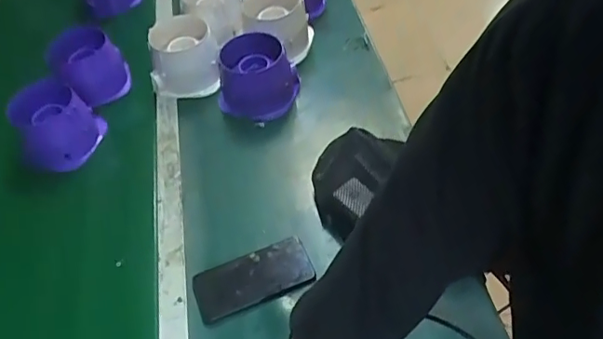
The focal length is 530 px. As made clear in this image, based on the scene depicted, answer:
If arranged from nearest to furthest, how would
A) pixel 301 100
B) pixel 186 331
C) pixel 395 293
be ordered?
pixel 395 293, pixel 186 331, pixel 301 100

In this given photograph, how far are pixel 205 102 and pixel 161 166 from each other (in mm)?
172

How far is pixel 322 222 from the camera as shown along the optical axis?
78.5 centimetres

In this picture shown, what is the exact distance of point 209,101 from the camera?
0.974 metres

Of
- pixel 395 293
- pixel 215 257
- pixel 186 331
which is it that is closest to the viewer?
pixel 395 293

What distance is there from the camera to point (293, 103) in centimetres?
94.7

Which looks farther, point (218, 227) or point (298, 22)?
point (298, 22)

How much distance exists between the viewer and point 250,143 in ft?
2.890

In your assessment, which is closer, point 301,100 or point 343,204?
point 343,204

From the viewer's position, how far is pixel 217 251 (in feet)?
2.543

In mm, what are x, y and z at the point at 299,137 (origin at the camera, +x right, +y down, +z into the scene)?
(-4, -54, 891)

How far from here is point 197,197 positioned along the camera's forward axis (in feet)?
2.607

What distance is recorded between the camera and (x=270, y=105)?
90.9 cm

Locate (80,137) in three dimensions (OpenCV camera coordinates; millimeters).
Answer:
(-394, -57, 938)

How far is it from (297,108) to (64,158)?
1.376 ft

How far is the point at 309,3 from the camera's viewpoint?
3.286ft

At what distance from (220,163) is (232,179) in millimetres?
33

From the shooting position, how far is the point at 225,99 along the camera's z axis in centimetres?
92.9

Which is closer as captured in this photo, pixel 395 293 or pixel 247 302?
pixel 395 293

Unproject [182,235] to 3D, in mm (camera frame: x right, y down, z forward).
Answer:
(-176, 97, 782)

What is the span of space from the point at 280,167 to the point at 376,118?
8.22 inches

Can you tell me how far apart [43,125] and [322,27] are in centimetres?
54.0

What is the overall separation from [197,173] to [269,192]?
11.5 cm
